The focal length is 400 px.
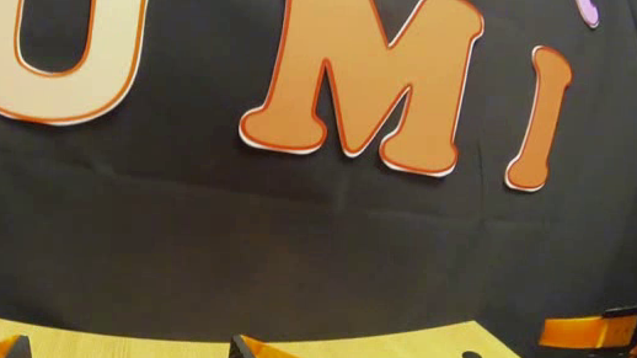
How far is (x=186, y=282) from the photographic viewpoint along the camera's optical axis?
1.948 feet

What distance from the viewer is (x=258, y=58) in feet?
1.683

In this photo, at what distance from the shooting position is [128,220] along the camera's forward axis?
52.5 centimetres

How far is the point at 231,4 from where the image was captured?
0.478 meters

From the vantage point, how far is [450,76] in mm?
622

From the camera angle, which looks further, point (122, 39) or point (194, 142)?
point (194, 142)

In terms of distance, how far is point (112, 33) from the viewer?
0.436m

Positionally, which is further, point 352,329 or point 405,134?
point 352,329

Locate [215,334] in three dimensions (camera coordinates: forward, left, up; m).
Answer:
(0.656, 0.164, -0.322)

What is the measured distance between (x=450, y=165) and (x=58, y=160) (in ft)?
2.101

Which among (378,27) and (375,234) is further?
(375,234)

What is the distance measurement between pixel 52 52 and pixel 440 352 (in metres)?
0.933

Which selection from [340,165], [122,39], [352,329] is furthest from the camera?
[352,329]

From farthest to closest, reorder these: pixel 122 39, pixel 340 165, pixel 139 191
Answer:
1. pixel 340 165
2. pixel 139 191
3. pixel 122 39

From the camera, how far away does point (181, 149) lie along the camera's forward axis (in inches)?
20.33

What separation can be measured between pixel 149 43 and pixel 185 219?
29.3 cm

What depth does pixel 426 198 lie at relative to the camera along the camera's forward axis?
685 millimetres

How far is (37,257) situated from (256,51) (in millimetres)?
499

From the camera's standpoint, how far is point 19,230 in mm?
468

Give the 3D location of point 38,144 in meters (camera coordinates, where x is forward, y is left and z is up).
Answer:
(0.441, 0.382, 0.057)

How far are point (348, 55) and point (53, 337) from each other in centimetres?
67.8

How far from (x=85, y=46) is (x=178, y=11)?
0.461 feet

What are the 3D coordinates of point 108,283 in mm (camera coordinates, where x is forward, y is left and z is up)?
(551, 326, -200)
